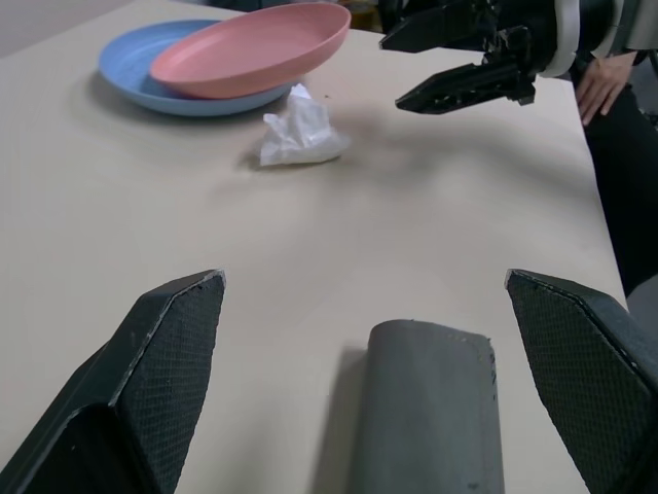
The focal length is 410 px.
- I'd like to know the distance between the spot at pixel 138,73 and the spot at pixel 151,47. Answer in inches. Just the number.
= 2.3
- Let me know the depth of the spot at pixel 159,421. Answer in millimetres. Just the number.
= 65
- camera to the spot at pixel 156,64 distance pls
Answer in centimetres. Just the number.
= 38.3
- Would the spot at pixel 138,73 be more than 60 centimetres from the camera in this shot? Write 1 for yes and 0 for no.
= 0
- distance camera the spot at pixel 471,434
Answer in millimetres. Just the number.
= 151
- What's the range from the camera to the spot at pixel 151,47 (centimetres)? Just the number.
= 43.0
